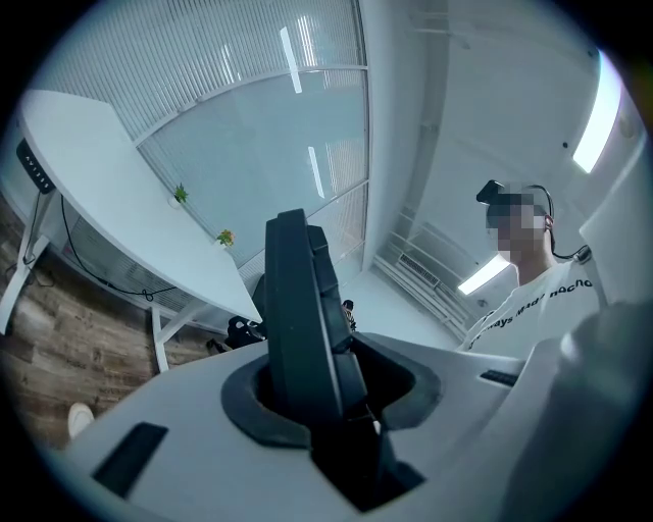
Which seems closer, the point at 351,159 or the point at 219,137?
the point at 219,137

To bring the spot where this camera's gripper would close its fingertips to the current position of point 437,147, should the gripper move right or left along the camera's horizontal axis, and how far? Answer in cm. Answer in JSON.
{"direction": "right", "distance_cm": 138.3}

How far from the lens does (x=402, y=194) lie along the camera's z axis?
2275 millimetres

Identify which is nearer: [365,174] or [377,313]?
[365,174]

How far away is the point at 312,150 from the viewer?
0.972 metres

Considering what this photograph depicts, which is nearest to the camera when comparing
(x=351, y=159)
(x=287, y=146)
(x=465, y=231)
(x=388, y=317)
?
(x=287, y=146)

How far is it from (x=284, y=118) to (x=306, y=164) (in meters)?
0.360

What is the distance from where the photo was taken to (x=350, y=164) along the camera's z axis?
4.191 ft

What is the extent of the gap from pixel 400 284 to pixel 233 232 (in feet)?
10.212

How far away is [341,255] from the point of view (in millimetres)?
2255

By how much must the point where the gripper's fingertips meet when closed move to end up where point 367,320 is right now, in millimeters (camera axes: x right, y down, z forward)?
(812, 1201, 2809)

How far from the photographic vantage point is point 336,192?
1.396m

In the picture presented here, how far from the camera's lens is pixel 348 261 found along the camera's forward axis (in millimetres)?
2554

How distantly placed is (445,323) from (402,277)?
130.6cm

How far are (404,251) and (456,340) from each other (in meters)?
2.267

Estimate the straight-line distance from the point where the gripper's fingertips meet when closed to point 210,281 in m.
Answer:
0.637

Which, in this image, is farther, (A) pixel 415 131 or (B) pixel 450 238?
(B) pixel 450 238

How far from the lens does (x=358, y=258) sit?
2764 millimetres

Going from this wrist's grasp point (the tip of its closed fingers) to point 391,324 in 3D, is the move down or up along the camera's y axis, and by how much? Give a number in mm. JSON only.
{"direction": "down", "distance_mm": 1282}

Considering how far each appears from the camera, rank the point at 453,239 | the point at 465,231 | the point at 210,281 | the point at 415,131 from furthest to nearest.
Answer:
1. the point at 453,239
2. the point at 465,231
3. the point at 415,131
4. the point at 210,281

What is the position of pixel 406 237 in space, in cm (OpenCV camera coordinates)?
(166.1, -45.0, 299.3)

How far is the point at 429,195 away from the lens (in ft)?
6.609

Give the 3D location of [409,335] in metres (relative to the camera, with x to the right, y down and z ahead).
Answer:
(1.643, 1.547, 2.663)

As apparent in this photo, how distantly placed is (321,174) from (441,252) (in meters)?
2.587

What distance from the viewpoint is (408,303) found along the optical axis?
9.862 ft

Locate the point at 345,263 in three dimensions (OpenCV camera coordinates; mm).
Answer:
(304, 84, 2534)

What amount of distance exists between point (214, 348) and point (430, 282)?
10.918 ft
